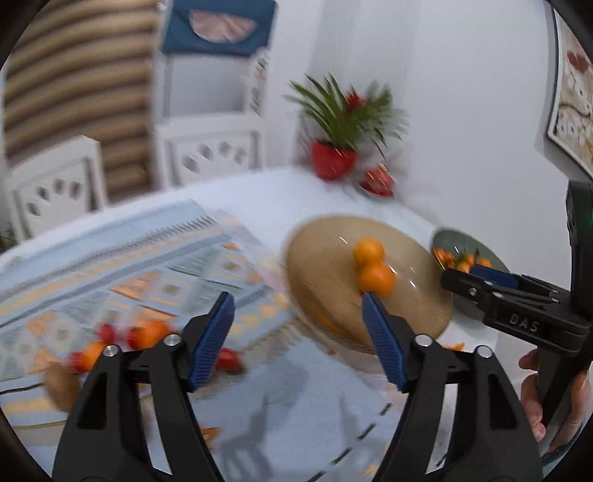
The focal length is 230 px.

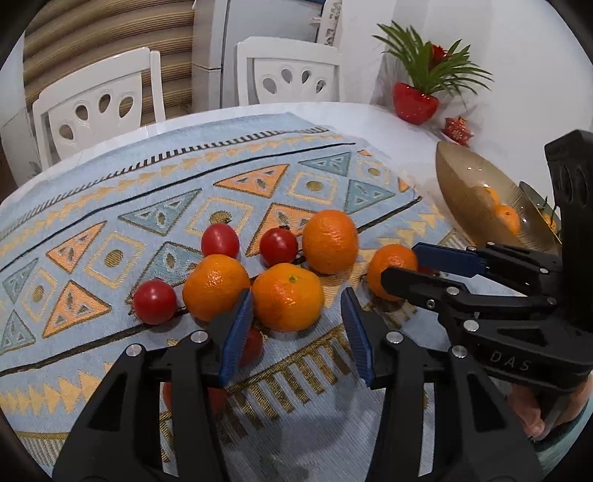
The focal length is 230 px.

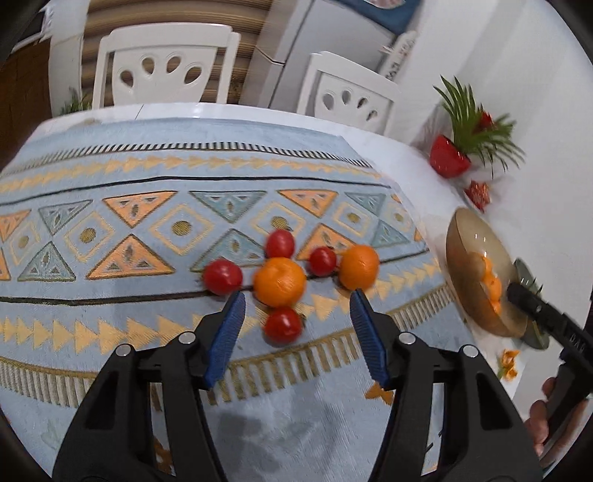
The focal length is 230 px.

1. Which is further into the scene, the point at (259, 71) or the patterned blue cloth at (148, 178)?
The point at (259, 71)
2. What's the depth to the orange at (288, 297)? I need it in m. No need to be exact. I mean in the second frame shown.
0.12 m
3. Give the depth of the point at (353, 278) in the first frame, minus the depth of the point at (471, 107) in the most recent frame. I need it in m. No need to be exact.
-0.07 m
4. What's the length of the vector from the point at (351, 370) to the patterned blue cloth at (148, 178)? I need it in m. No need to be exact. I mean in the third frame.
0.28 m
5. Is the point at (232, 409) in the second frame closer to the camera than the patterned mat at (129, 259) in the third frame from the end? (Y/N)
Y
